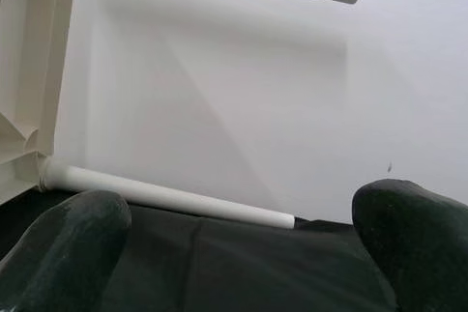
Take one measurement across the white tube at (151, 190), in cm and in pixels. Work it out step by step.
Physical size ≈ 37.2 cm
Edges: (41, 172), (289, 214)
Size in pixels = √((289 − 41)² + (214 − 172)²) = 252 px
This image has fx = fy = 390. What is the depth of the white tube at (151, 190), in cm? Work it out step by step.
Depth = focal length × physical size ÷ size in pixels = 390 × 37.2 ÷ 252 = 57.6 cm
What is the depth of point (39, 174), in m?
0.567
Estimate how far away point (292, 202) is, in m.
0.598
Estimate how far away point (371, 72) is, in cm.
55.4
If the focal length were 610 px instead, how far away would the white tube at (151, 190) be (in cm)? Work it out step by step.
Depth = focal length × physical size ÷ size in pixels = 610 × 37.2 ÷ 252 = 90.0 cm
